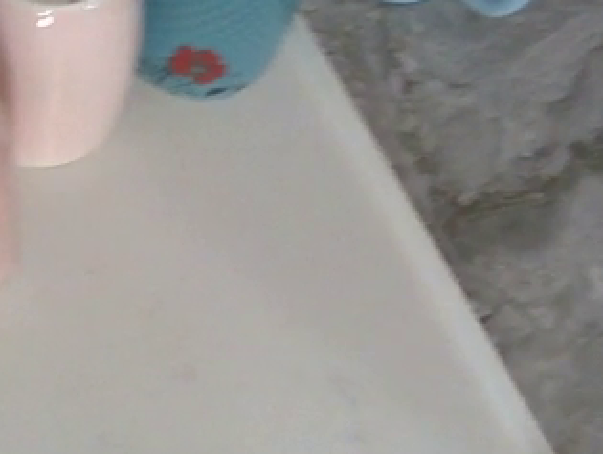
[INFO] pixel (431, 253) distance from lens (mm): 370
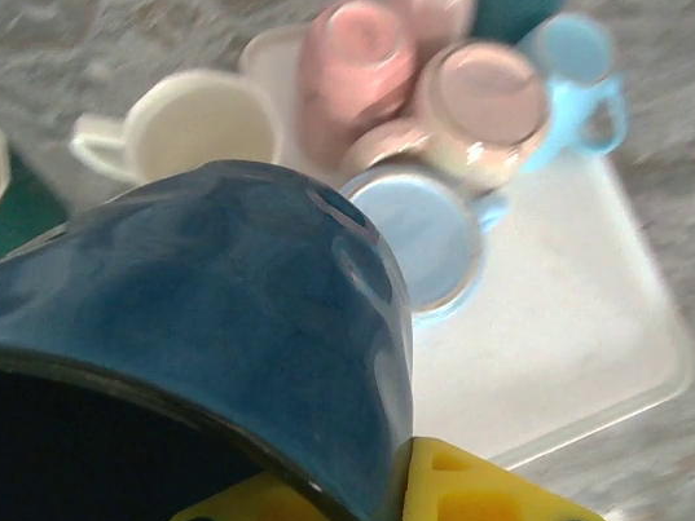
[INFO] the navy mug at (207, 317) distance from lens (mm): 66
